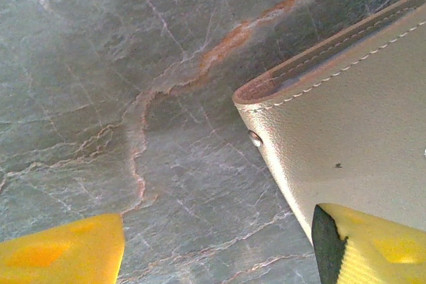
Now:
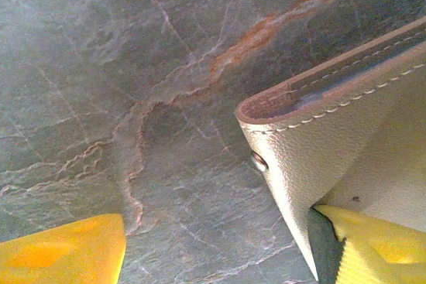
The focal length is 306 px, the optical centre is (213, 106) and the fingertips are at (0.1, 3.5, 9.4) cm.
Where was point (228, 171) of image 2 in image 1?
[216, 151]
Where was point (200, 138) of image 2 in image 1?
[192, 122]
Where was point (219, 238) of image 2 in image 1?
[210, 213]
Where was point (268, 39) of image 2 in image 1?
[244, 41]
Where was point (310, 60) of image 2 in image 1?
[279, 57]
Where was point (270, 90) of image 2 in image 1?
[257, 79]
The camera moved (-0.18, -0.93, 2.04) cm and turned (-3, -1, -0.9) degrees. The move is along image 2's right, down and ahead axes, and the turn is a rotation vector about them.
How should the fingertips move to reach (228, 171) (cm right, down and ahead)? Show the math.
In image 1: (216, 151)
Lens distortion: small
Without the rotation = (216, 151) rotated by (3, 1, 0.9) degrees = (221, 135)
Disparity in y = 135 - 171 = -36 px
Pixels from centre = 135 - 106 = 29 px
Depth = (focal length * move down - pixels from centre * move ahead) / disparity = (306 * (-0.93) - 29 * 2.04) / (-36) = (-284.58 - 59.16) / (-36) = -343.74 / (-36) = 9.5 cm
Right of the camera = (x - centre x) * depth / focal length = (228 - 213) * 9.5 / 306 = 0.5 cm
Down from the camera = (y - centre y) * depth / focal length = (171 - 106) * 9.5 / 306 = 2.0 cm
Offset = (right, down, depth) - fingertips = (0.5, 2.0, 9.5) - (0.1, 3.5, 9.4) = (0.4, -1.5, 0.1) cm
Between the fingers? maybe
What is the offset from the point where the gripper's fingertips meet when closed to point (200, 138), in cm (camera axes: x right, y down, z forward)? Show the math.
In image 1: (192, 122)
Lens distortion: small
Without the rotation = (192, 122) rotated by (3, 1, 0.9) degrees = (197, 106)
Disparity in y = 106 - 138 = -32 px
Pixels from centre = 106 - 106 = 0 px
Depth = (focal length * move down - pixels from centre * move ahead) / disparity = (306 * (-0.93) - 0 * 2.04) / (-32) = (-284.58 - 0) / (-32) = -284.58 / (-32) = 8.9 cm
Right of the camera = (x - centre x) * depth / focal length = (200 - 213) * 8.9 / 306 = -0.4 cm
Down from the camera = (y - centre y) * depth / focal length = (138 - 106) * 8.9 / 306 = 0.9 cm
Offset = (right, down, depth) - fingertips = (-0.4, 0.9, 8.9) - (0.1, 3.5, 9.4) = (-0.5, -2.6, -0.5) cm
Between the fingers? no
